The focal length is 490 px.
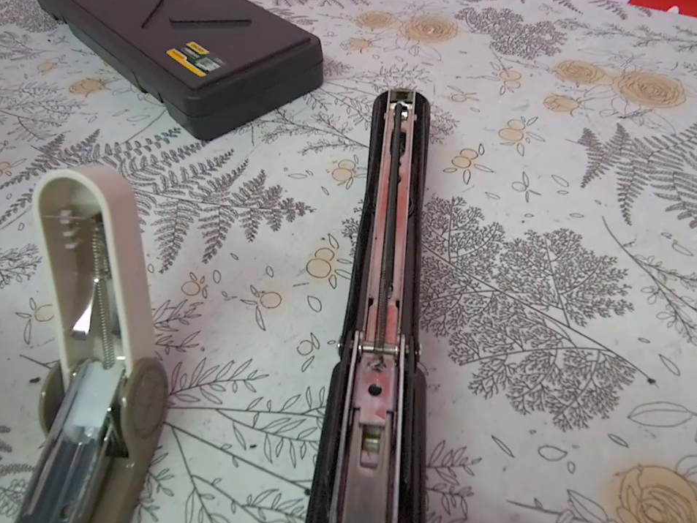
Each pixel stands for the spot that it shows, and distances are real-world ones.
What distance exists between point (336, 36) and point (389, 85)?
0.074m

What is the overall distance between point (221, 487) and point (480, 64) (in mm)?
277

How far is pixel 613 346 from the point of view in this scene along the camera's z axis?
0.175m

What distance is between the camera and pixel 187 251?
0.217 m

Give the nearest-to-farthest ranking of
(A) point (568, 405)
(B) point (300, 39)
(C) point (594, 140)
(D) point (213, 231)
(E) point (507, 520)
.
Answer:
(E) point (507, 520), (A) point (568, 405), (D) point (213, 231), (C) point (594, 140), (B) point (300, 39)

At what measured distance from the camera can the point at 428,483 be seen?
0.478 feet

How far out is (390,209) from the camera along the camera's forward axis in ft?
0.608

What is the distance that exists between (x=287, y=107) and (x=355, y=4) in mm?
143

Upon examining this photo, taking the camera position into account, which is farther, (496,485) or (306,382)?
(306,382)

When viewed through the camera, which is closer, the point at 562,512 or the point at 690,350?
the point at 562,512

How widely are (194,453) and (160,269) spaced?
8.2 cm

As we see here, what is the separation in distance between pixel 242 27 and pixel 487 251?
19.8 centimetres

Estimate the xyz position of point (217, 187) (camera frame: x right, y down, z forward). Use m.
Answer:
(-0.064, -0.033, 0.245)

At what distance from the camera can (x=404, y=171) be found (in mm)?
203

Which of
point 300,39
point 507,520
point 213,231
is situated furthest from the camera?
point 300,39

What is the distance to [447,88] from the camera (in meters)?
0.298

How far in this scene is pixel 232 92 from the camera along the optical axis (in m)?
0.265

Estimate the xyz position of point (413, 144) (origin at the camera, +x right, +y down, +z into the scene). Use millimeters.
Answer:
(29, -48, 218)

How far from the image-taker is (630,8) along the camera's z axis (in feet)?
1.196

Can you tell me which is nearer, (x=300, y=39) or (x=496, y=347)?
(x=496, y=347)

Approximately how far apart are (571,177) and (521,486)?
15.0cm

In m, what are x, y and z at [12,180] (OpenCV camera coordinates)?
(-0.169, -0.038, 0.256)

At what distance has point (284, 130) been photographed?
0.275 metres
